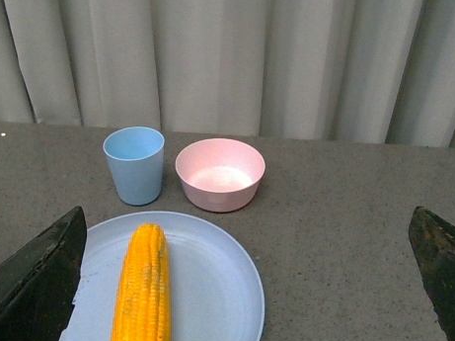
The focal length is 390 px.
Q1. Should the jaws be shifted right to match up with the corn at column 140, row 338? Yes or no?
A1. no

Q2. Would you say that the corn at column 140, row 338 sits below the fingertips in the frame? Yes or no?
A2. Yes.

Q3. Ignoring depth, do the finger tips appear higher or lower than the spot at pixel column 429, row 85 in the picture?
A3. Lower.

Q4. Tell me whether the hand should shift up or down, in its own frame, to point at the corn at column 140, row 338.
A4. Down.

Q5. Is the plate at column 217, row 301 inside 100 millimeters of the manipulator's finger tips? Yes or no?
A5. no

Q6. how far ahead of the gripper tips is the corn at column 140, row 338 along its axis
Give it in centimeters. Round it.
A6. About 10 centimeters.

